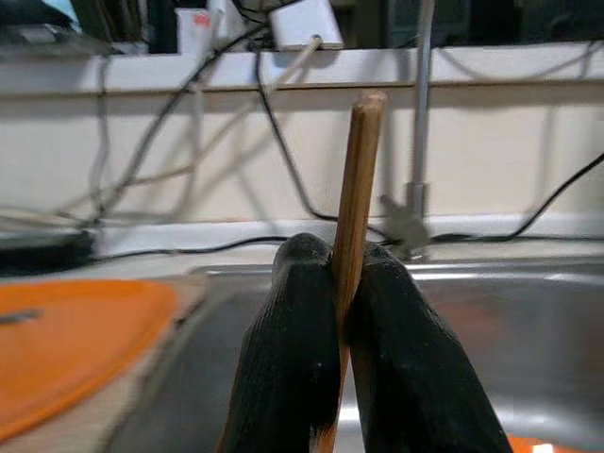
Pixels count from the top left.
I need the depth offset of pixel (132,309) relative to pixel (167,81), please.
-0.113 m

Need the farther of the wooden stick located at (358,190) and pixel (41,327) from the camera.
pixel (41,327)

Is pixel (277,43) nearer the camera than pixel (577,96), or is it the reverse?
pixel (277,43)

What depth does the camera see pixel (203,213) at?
0.498 m

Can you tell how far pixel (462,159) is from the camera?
0.486 m

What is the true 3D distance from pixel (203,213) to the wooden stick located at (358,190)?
0.452 m

